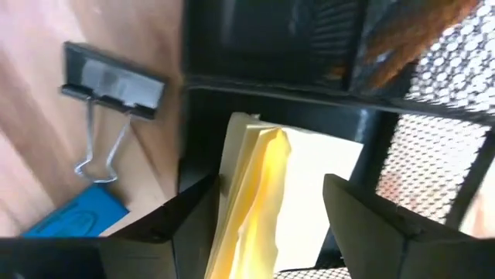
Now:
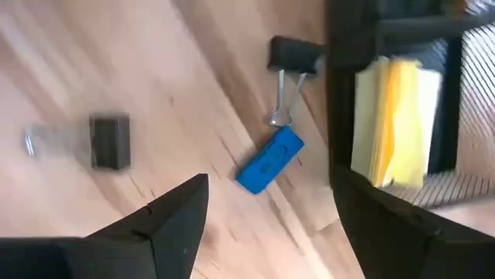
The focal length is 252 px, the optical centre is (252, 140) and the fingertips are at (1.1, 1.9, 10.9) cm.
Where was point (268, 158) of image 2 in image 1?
[64, 226]
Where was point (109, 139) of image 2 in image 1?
out of view
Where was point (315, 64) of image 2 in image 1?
[154, 101]
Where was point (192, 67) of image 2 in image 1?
out of view
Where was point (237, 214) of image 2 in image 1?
out of view
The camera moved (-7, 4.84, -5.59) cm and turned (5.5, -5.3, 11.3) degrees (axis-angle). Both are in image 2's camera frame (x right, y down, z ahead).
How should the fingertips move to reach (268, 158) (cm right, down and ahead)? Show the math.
Same point in image 1: (64, 226)
Lens distortion: small
Without the rotation = (64, 226) rotated by (-5.5, 5.3, -11.3) degrees = (113, 281)
Disparity in x = 113 − 268 = -155 px
Pixels from centre = 113 − 252 = -139 px
Depth = (focal length × move right − pixels from centre × move ahead) / disparity = (252 × (-7) − (-139) × (-5.59)) / (-155) = (-1764 − 777.01) / (-155) = -2541.01 / (-155) = 16.4 cm
Right of the camera = (x − centre x) × depth / focal length = (268 − 252) × 16.4 / 252 = 1.0 cm
Down from the camera = (y − centre y) × depth / focal length = (158 − 140) × 16.4 / 252 = 1.2 cm
From the fingertips = (right, down, depth) − fingertips = (1.0, 1.2, 16.4) − (1.1, 1.9, 10.9) = (-0.1, -0.7, 5.5) cm
Is that point where the fingertips would close? no
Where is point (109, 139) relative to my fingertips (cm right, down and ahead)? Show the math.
Same point in image 1: out of view, so can't triangulate
Depth by eye ≈ 13.9 cm
Right of the camera = (x − centre x) × depth / focal length = (109 − 252) × 13.9 / 252 = -7.9 cm
Down from the camera = (y − centre y) × depth / focal length = (139 − 140) × 13.9 / 252 = -0.1 cm
From the fingertips = (right, down, depth) − fingertips = (-7.9, -0.1, 13.9) − (1.1, 1.9, 10.9) = (-9.0, -2.0, 3.0) cm
Is that point where the fingertips would close? no
